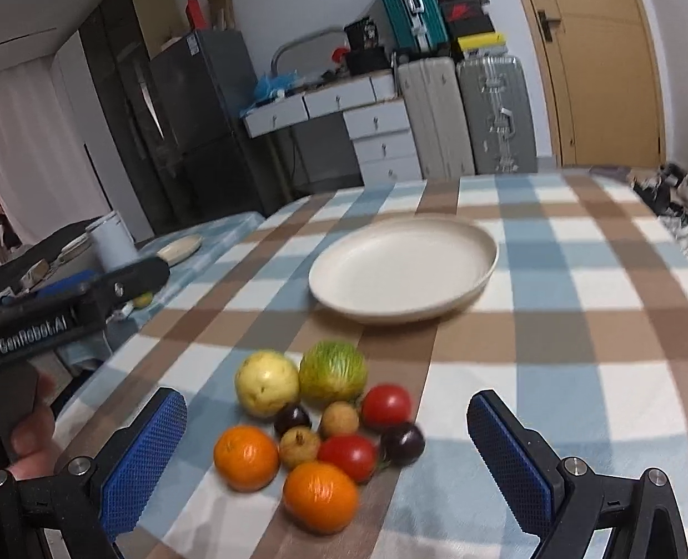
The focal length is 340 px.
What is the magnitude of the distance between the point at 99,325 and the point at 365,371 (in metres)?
0.165

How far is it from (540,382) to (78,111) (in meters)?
3.779

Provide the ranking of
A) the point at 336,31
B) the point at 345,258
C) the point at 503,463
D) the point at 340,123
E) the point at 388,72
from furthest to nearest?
the point at 340,123 → the point at 336,31 → the point at 388,72 → the point at 345,258 → the point at 503,463

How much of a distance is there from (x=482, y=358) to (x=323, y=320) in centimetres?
15.7

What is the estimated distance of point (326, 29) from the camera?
1791 millimetres

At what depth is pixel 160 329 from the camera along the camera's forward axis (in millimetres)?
406

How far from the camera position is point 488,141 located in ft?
5.043

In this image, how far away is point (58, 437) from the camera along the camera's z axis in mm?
256

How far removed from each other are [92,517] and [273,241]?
0.536 meters

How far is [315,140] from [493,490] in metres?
2.454

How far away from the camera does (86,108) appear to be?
2209 millimetres

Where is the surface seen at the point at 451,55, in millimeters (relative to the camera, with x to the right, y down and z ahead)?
(571, -1173, 1443)

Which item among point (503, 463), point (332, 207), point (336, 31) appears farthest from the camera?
point (336, 31)

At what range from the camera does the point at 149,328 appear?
0.419m

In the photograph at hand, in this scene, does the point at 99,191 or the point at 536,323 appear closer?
the point at 536,323

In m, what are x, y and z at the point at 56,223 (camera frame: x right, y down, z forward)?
(-2.769, -0.606, 2.403)

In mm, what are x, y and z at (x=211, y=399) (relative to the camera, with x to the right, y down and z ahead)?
(-115, 104, 269)

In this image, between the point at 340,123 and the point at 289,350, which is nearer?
the point at 289,350

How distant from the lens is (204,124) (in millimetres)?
1952

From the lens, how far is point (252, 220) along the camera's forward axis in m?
1.098

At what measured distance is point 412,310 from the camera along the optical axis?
26.1 cm

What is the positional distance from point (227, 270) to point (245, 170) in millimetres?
1763

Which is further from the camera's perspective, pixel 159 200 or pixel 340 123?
pixel 159 200
